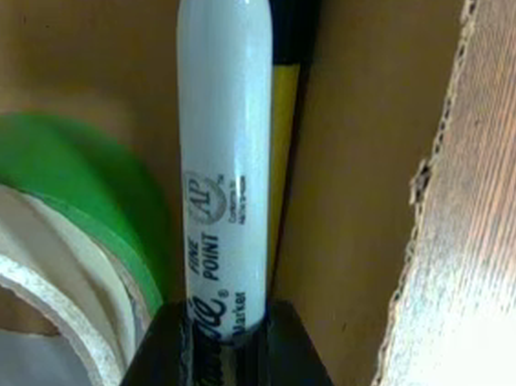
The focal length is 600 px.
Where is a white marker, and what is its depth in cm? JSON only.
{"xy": [224, 13], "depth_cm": 7.2}
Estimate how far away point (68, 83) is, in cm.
17.9
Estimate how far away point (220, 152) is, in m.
0.076
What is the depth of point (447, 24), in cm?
9.0
